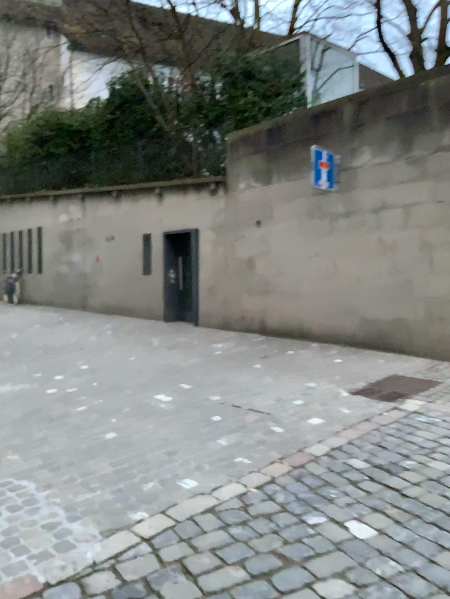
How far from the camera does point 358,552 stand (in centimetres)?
220

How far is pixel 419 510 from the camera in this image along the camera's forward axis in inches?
99.6

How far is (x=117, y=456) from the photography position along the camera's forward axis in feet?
10.8

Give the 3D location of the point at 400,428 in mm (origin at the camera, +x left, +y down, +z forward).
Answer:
(-1306, 1001, 3684)

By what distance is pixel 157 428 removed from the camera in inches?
150

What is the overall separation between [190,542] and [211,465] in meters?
0.83

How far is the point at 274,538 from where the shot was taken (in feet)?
7.61

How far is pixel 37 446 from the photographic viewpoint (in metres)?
3.51

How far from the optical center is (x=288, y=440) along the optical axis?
3.52 meters

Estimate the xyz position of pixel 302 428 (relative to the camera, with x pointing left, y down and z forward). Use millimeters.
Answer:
(-587, 1016, 3740)

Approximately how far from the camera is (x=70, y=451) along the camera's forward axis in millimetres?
3396

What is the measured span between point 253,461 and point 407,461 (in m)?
0.97

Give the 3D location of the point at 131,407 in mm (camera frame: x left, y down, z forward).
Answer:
(812, 1001, 4363)

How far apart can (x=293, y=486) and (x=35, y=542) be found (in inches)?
54.2

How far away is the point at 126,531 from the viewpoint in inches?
94.4
